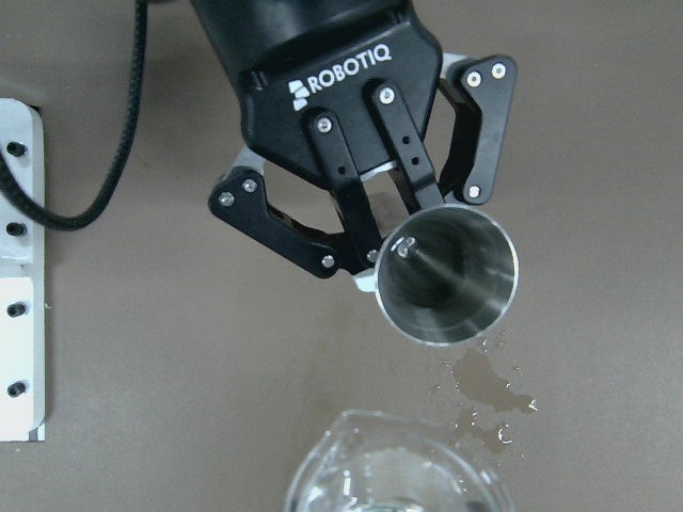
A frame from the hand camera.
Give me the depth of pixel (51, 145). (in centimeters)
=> Close to 38.6 centimeters.
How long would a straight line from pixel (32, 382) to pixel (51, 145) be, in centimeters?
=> approx 18.3 centimeters
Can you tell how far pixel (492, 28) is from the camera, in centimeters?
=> It's about 37.9 centimeters away.
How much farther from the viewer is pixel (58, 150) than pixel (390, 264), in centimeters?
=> Depth difference is 19.9 centimeters.
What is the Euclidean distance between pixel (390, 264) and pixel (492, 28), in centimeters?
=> 27.9 centimeters or so.
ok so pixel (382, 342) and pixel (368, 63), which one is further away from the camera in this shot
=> Pixel (382, 342).
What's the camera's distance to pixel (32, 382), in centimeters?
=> Roughly 37.3 centimeters from the viewpoint.
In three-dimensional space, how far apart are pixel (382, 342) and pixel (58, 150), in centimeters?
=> About 29.4 centimeters, straight-line.
